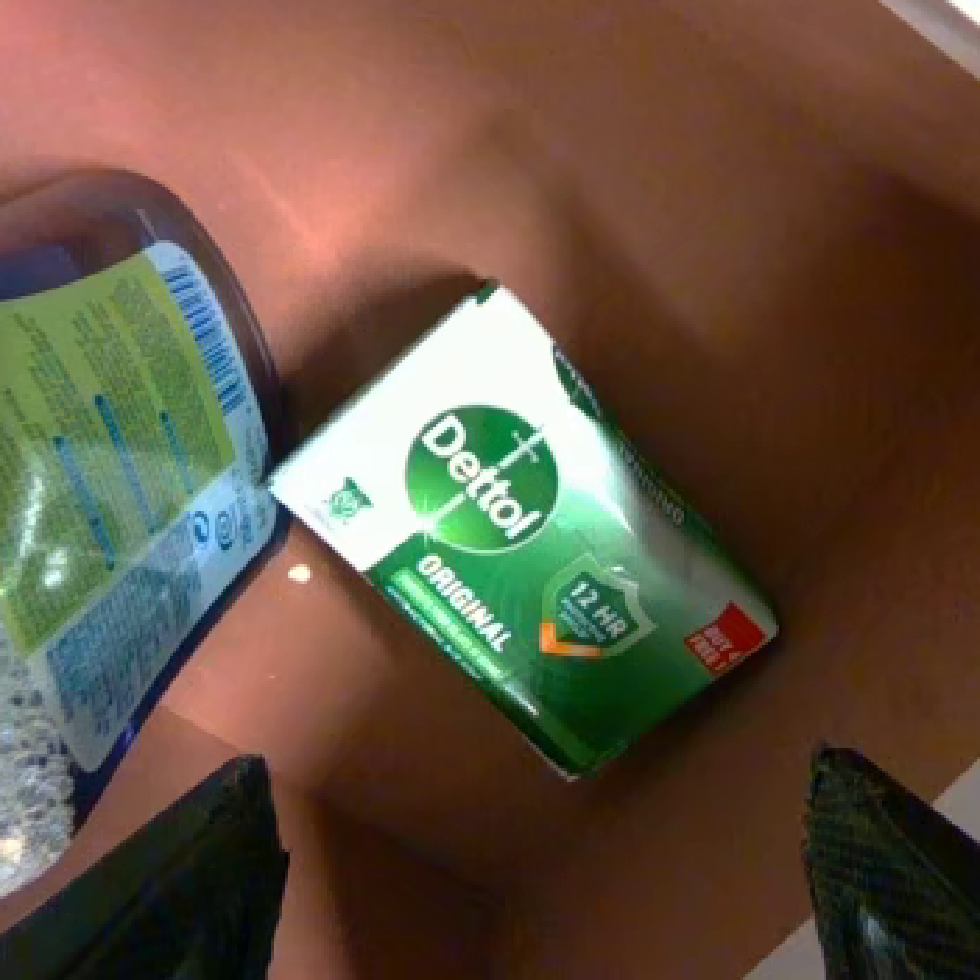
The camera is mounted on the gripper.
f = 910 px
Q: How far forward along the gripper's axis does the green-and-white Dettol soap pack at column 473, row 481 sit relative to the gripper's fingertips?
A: 0.076 m.
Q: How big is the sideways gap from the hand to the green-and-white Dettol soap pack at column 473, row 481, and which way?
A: Left by 0.014 m.
